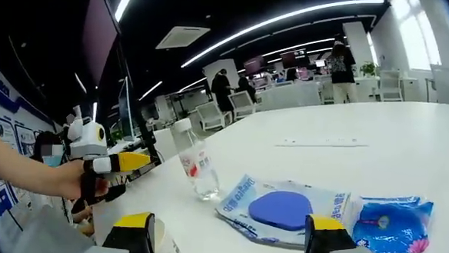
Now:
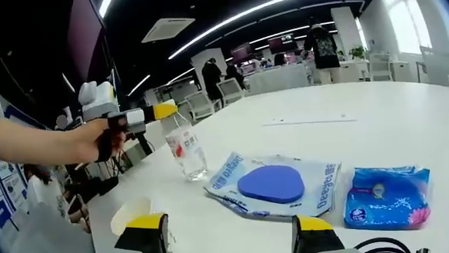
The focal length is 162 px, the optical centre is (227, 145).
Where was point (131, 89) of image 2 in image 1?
[142, 94]
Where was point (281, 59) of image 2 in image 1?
[293, 74]
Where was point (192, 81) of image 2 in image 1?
[203, 91]
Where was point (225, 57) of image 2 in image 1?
[238, 68]
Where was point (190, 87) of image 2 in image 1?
[201, 96]
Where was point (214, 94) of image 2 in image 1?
[224, 105]
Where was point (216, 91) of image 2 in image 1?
[227, 102]
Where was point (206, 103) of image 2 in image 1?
[217, 114]
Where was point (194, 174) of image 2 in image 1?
[205, 193]
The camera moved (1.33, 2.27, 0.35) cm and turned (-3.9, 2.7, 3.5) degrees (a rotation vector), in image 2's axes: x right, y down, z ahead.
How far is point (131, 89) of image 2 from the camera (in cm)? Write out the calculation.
Same point in image 1: (142, 94)
Lens distortion: too large to triangulate
Depth by eye ≈ 433.7 cm
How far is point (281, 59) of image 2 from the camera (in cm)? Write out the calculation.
Same point in image 1: (293, 74)
Lens distortion: too large to triangulate
Depth by eye ≈ 248.7 cm
